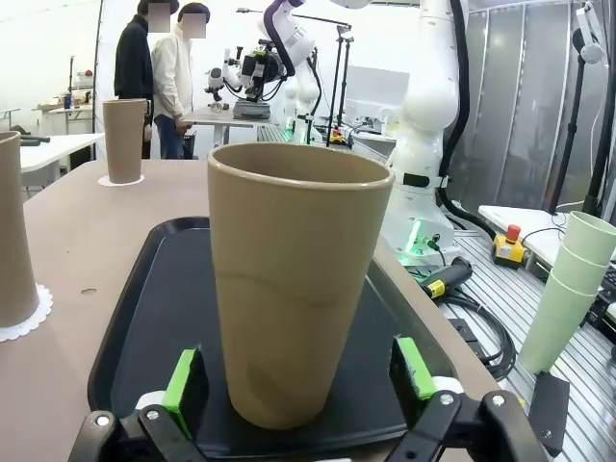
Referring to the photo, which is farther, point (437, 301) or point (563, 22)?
point (563, 22)

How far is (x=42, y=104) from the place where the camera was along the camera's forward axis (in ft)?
10.55

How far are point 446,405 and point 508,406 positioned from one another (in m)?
0.02

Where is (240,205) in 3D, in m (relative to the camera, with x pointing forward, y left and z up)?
(0.136, 0.024, 0.013)

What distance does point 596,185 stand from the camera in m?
0.38

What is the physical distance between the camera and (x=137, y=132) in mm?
593

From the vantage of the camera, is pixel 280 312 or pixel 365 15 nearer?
pixel 280 312

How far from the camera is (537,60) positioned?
223.9 centimetres

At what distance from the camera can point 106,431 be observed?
80mm

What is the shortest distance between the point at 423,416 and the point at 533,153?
9.937ft

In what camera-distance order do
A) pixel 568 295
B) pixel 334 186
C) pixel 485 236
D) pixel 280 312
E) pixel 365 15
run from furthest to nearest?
pixel 365 15 > pixel 485 236 > pixel 568 295 > pixel 280 312 > pixel 334 186

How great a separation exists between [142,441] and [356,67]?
2.25m

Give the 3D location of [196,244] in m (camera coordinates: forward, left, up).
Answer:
(0.427, 0.132, -0.008)

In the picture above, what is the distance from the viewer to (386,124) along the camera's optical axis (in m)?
2.04

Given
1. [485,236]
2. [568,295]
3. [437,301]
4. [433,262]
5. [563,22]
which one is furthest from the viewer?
[563,22]

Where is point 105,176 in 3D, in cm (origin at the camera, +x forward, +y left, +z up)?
(70.9, 45.1, 14.2)

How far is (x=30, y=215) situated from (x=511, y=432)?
675mm

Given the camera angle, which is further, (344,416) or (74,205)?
(74,205)

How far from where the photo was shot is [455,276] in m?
0.60

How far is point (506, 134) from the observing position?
2.65 m

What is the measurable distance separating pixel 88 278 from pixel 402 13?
11.234ft

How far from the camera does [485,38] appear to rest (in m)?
2.84

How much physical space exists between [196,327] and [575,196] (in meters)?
2.66
